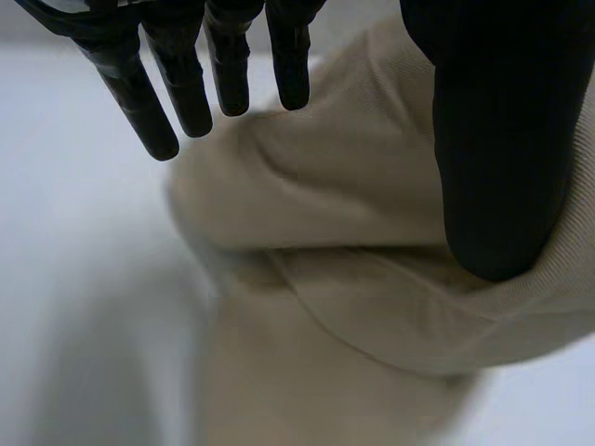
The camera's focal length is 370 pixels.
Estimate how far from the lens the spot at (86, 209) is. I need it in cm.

approx. 38.4 cm

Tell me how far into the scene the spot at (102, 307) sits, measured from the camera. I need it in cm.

approx. 32.1 cm

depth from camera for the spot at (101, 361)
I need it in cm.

approx. 29.1 cm

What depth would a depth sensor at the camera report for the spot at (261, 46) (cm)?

approx. 79.0 cm

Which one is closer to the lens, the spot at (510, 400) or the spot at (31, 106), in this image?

the spot at (510, 400)

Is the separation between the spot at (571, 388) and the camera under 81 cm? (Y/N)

Y

